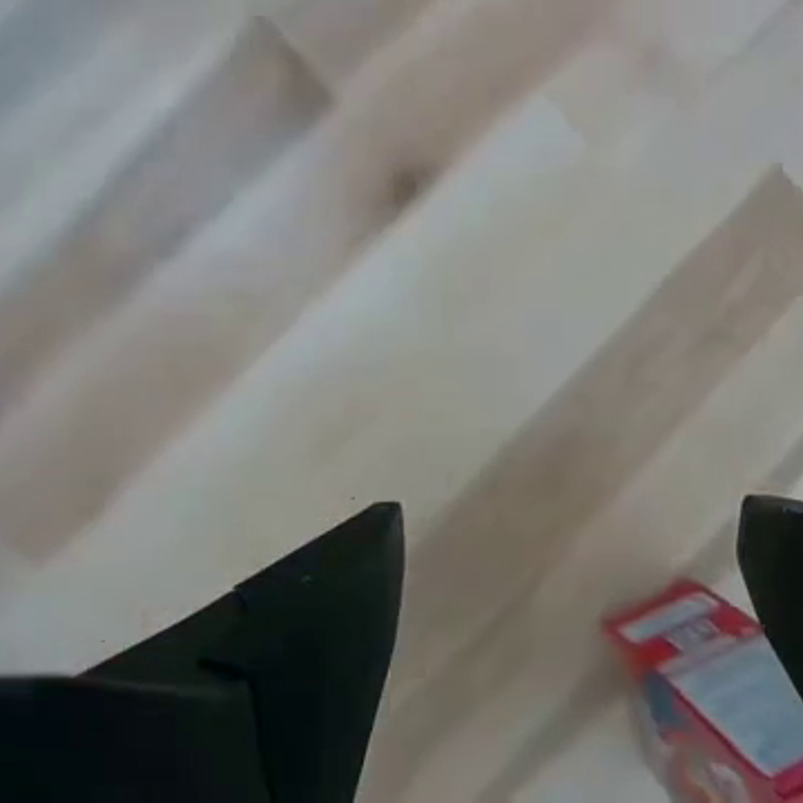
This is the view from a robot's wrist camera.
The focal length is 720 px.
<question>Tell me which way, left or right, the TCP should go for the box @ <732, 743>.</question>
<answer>right</answer>
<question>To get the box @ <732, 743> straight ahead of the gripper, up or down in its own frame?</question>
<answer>down</answer>
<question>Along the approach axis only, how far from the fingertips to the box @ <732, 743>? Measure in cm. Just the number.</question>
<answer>7.4</answer>
